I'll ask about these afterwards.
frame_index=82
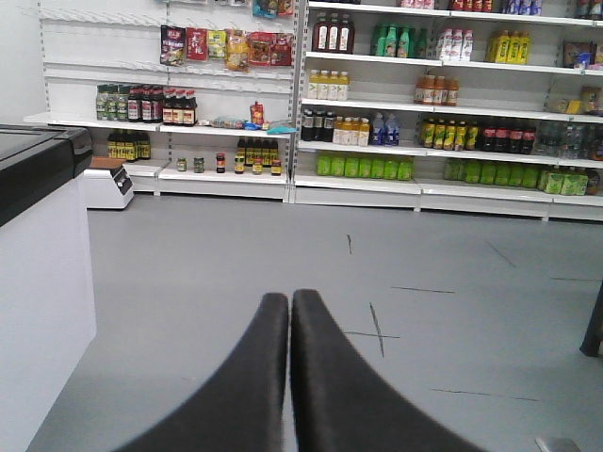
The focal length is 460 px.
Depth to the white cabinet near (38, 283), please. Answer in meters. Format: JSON {"result_m": 0.83}
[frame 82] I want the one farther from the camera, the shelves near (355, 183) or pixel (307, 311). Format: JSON {"result": "shelves near (355, 183)"}
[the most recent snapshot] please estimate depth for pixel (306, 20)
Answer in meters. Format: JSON {"result_m": 3.17}
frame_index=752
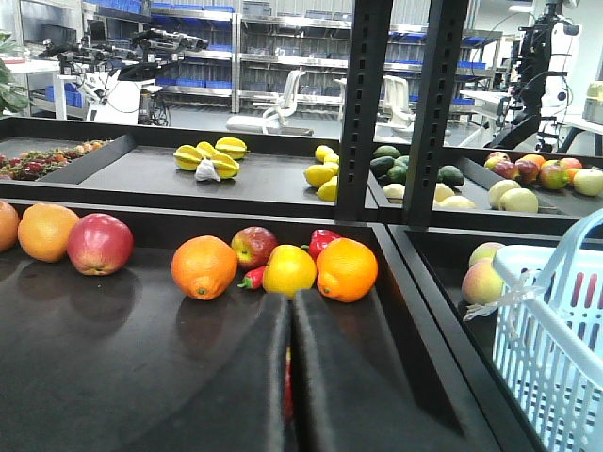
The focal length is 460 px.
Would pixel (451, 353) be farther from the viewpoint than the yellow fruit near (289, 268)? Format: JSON {"result": false}
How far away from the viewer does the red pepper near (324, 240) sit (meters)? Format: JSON {"result_m": 0.77}
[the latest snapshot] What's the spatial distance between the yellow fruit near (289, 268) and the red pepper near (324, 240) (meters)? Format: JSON {"result_m": 0.12}
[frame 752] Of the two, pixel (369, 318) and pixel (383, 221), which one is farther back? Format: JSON {"result": "pixel (383, 221)"}
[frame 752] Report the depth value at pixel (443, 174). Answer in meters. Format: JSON {"result_m": 1.35}
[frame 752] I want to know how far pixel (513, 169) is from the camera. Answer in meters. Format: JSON {"result_m": 1.38}
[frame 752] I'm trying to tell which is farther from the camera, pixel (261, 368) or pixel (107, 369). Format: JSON {"result": "pixel (107, 369)"}
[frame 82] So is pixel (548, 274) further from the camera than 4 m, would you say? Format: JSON {"result": false}
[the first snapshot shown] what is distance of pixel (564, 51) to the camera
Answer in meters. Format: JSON {"result_m": 3.19}
